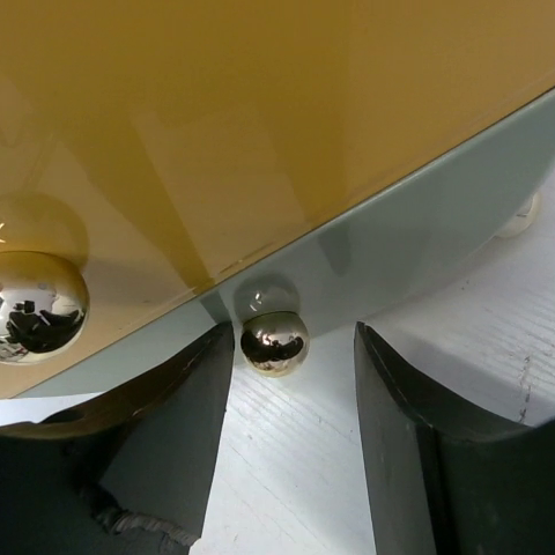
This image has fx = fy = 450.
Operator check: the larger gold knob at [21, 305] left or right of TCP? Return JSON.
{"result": "left"}
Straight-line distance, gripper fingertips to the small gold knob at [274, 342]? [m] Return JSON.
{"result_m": 0.009}
